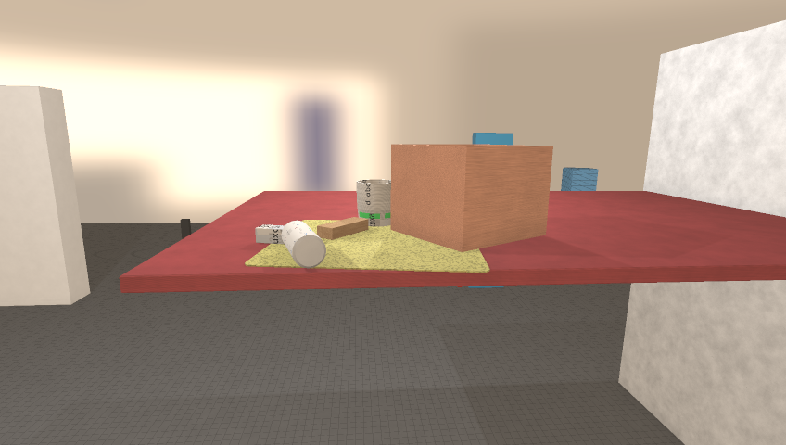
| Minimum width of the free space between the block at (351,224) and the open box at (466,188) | 4.9cm |
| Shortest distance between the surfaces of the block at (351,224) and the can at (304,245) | 6.5cm |
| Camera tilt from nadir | 79° |
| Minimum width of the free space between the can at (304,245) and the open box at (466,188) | 21.2cm |
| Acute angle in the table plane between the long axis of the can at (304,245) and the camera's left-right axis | 68° |
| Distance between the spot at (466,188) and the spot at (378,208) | 27.2cm |
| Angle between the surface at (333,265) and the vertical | 87° |
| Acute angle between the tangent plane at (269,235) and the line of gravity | 0° |
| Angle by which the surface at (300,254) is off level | 89° |
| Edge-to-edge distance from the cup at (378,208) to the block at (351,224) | 2.4cm |
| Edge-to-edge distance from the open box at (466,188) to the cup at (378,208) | 3.1cm |
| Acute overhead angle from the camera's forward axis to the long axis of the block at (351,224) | 33° |
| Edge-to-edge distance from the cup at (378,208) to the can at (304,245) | 21.2cm |
